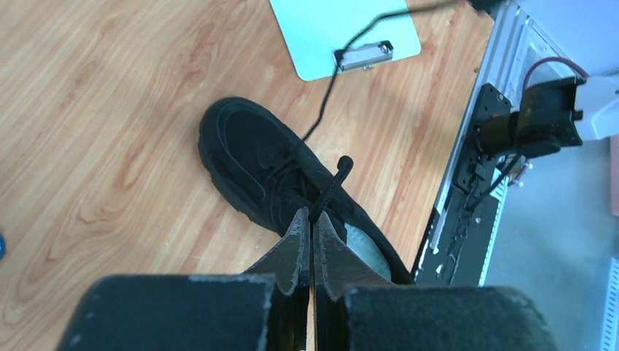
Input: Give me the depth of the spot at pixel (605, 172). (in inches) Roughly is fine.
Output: 26 inches
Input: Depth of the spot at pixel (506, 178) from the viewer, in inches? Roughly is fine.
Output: 21 inches
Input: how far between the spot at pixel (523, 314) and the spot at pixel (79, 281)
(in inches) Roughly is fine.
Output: 14 inches
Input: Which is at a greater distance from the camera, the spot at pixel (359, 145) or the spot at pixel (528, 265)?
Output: the spot at pixel (528, 265)
